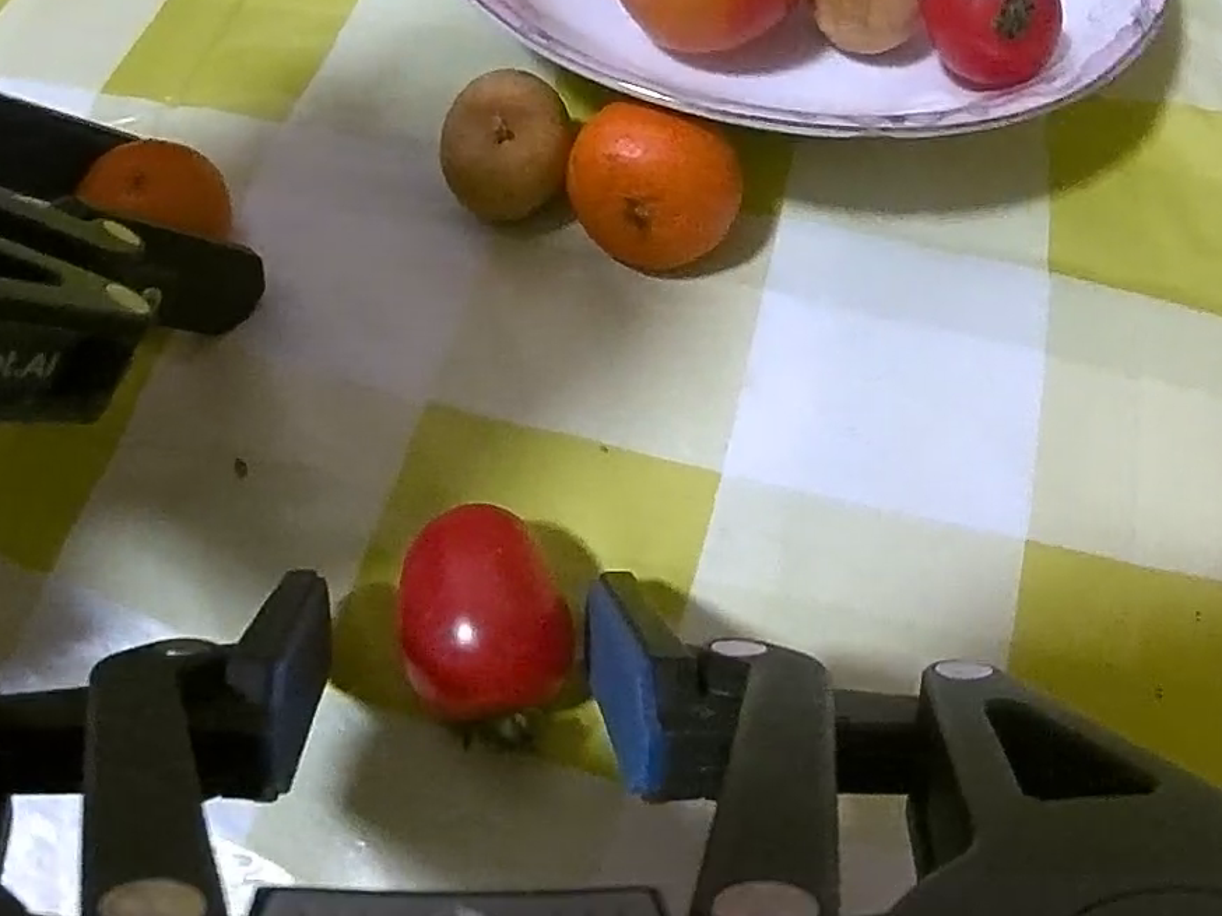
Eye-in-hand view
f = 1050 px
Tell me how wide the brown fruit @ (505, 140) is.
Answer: 2.5 cm
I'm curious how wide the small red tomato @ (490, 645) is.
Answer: 2.3 cm
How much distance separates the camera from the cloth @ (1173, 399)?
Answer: 16.9 cm
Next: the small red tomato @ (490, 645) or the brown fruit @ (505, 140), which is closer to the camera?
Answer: the small red tomato
